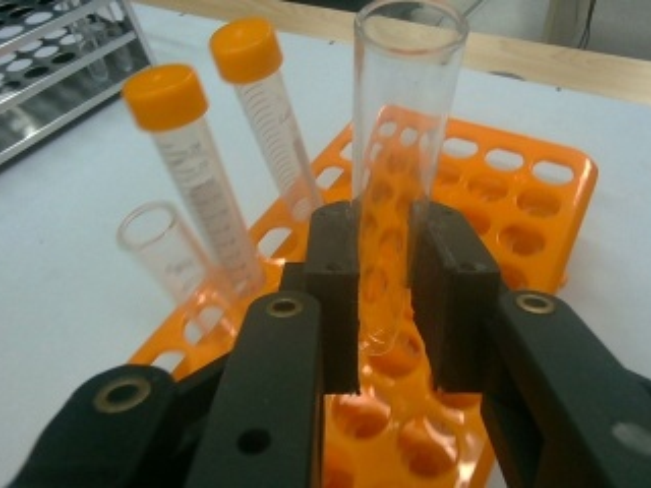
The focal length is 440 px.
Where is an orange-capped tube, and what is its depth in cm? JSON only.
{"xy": [161, 92], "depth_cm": 11.7}
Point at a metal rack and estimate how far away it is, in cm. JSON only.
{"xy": [27, 59], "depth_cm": 32.8}
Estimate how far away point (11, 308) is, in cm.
24.3
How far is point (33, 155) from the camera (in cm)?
33.5
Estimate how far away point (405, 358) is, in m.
0.149
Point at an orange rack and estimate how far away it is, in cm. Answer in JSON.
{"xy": [403, 432], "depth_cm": 13.4}
